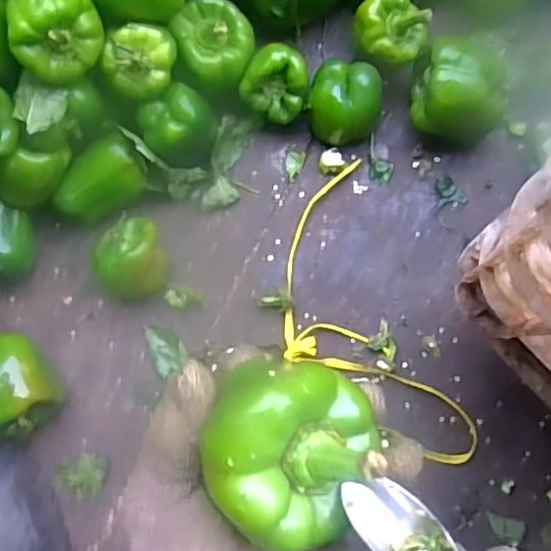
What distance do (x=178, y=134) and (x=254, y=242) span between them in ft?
0.42

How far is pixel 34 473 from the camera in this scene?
0.59 meters

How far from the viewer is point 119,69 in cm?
52.4

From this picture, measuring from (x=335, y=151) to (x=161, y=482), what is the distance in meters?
0.41

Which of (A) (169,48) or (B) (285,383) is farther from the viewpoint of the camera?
(A) (169,48)

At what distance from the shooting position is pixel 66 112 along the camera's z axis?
534mm

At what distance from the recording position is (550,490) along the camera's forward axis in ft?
1.76

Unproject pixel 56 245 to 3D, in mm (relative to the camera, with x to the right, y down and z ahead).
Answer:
(-223, -30, 638)

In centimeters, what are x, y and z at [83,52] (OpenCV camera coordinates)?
(-15.5, -18.0, 50.2)

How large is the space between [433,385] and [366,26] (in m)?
0.33

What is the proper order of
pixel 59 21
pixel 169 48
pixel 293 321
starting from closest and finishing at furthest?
1. pixel 59 21
2. pixel 169 48
3. pixel 293 321

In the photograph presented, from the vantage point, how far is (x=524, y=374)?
437 mm

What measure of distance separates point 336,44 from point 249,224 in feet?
0.68

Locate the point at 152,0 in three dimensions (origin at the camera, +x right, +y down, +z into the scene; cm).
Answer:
(-10.0, -22.3, 50.2)

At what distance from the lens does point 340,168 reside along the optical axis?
0.60 m

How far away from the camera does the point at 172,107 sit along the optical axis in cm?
54.2

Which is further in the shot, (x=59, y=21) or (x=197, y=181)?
(x=197, y=181)

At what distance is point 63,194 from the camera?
57.9 centimetres

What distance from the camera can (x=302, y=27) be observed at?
2.004 ft

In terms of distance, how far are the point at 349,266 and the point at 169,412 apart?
0.37 metres

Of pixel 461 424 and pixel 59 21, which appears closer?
pixel 59 21

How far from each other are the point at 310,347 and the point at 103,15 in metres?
0.34

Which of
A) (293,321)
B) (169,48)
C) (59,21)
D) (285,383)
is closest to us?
(285,383)
